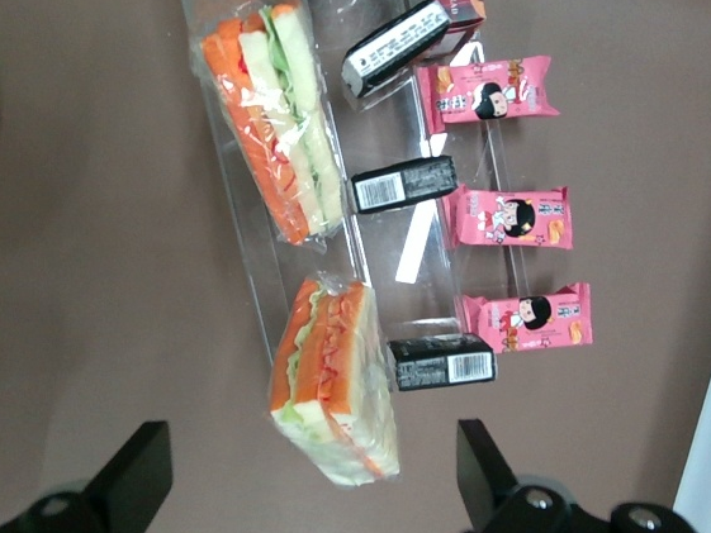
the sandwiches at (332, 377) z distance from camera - 249 millimeters
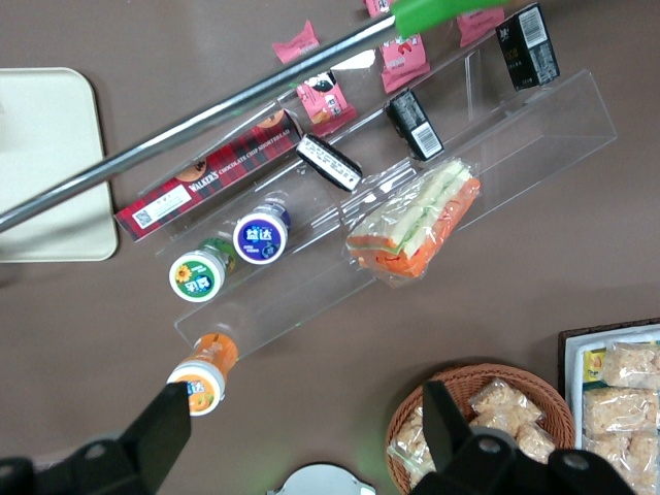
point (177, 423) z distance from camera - 128 millimeters
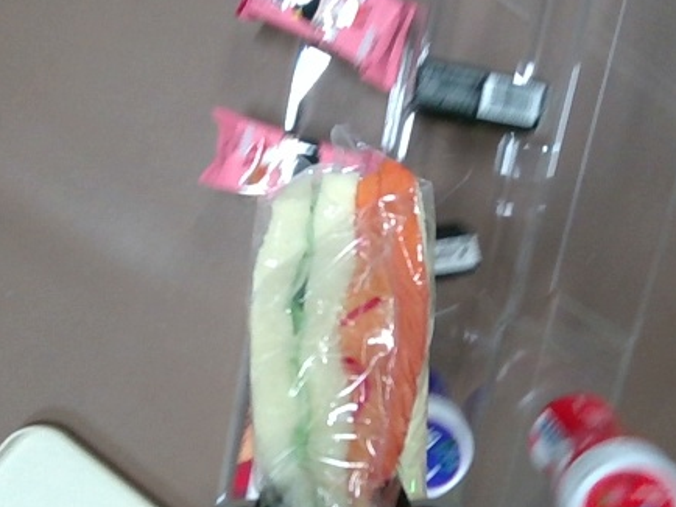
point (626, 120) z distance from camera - 460 millimeters
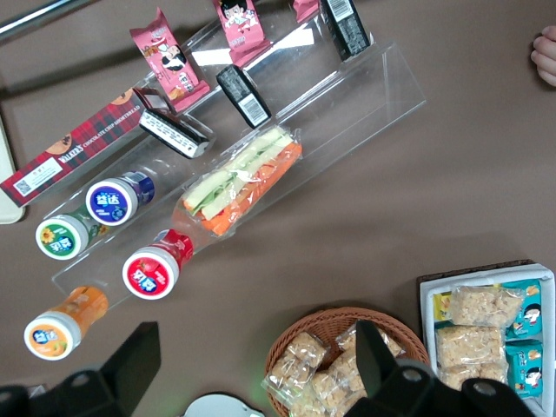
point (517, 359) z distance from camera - 587 millimeters
